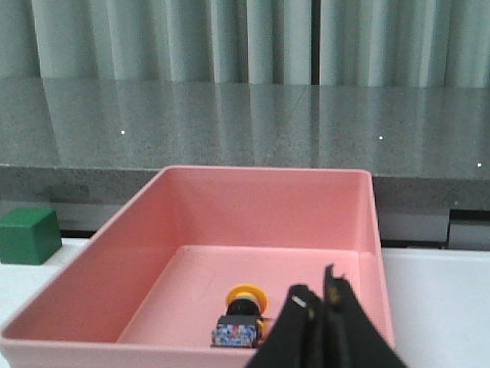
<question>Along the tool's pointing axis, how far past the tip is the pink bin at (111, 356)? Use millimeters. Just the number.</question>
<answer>141</answer>
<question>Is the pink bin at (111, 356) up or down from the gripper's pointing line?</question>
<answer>down</answer>
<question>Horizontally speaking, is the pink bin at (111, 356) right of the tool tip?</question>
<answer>No</answer>
